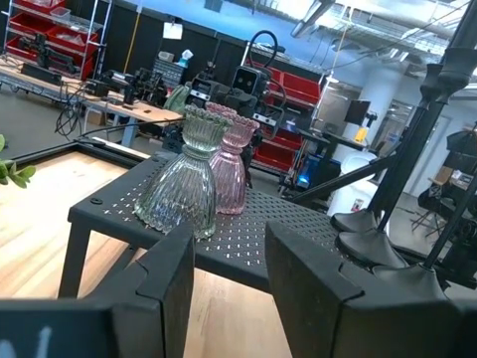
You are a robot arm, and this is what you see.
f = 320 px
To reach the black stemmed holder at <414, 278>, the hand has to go right.
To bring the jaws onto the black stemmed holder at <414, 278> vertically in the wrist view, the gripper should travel 120 mm down.
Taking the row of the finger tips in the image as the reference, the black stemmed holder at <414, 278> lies below it.
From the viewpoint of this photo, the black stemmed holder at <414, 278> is 279 mm away.
